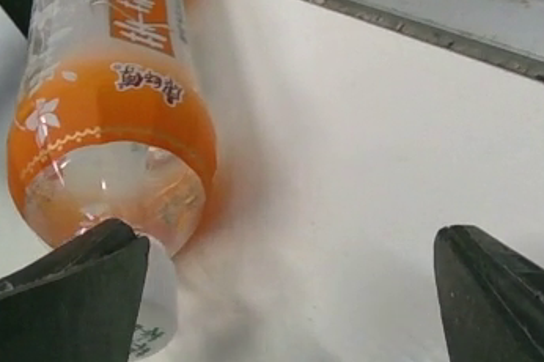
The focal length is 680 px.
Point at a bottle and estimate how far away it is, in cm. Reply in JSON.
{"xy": [110, 136], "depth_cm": 18.6}
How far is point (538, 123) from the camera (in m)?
0.17
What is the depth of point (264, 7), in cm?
27.9
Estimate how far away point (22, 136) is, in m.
0.19
